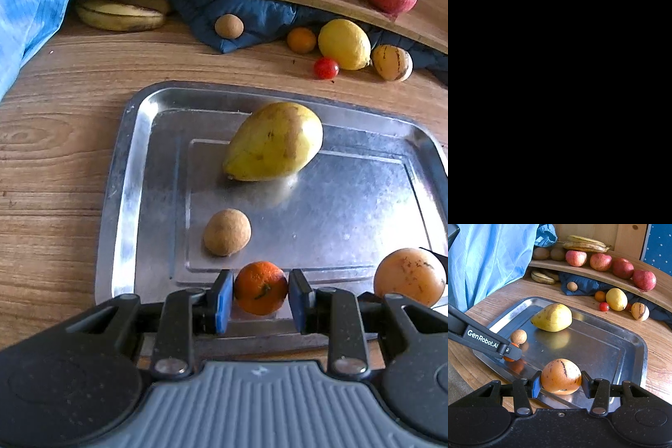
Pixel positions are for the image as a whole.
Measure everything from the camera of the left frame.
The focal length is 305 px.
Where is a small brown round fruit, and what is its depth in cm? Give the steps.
Position in the image: (227, 232)
Edge pixels: (203, 244), (250, 222)
Apparent span = √((250 − 203)² + (244 − 222)²) = 52 px
Real span ≈ 3.2 cm
Distance = focal length × real span ÷ apparent span = 305 × 3.2 ÷ 52 = 18.8 cm
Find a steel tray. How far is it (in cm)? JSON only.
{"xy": [122, 182], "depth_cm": 18.1}
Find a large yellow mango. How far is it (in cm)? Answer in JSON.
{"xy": [273, 141], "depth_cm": 18.9}
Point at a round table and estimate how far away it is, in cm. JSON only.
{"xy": [31, 149], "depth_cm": 18.8}
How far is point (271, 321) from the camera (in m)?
0.179
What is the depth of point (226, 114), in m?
0.248
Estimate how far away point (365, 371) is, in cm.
5.8
